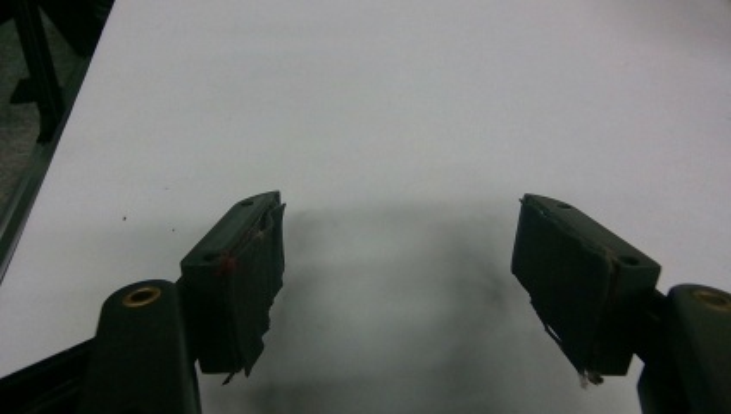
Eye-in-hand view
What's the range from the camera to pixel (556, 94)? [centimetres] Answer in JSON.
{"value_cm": 15.5}

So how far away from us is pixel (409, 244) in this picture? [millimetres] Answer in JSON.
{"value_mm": 120}

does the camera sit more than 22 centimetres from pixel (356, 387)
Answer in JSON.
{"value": false}

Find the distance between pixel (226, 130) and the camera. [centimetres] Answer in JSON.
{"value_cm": 14.4}

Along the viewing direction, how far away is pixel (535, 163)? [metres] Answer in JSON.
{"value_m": 0.136}

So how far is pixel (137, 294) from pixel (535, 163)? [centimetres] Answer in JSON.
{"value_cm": 12.8}

